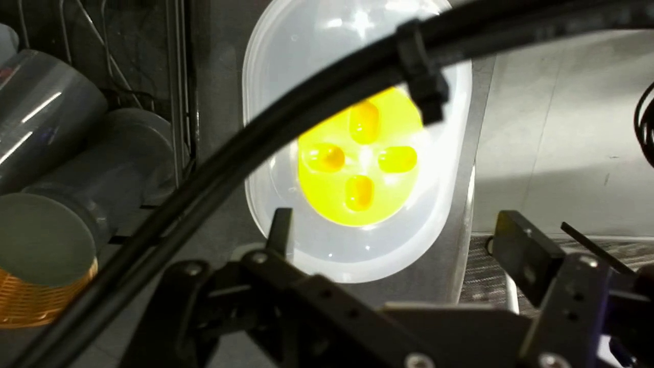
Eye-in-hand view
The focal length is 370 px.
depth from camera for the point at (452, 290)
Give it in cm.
50.4 cm
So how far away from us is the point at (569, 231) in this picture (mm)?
569 mm
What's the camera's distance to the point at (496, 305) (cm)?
162.2 cm
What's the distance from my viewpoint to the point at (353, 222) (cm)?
28.1 cm
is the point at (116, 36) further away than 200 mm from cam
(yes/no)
Yes
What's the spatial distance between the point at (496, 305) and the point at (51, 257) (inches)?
68.4 in
